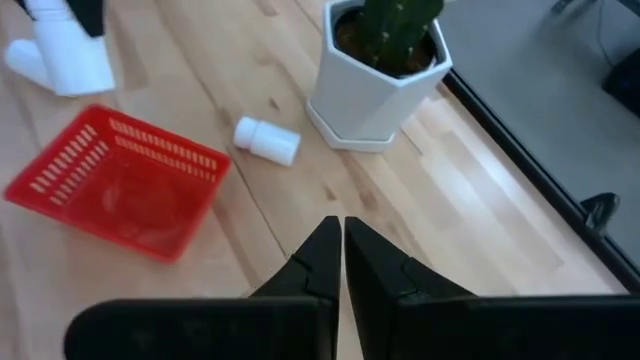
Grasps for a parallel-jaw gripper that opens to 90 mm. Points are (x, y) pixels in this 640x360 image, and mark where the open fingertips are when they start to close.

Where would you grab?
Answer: [[231, 136], [296, 168]]

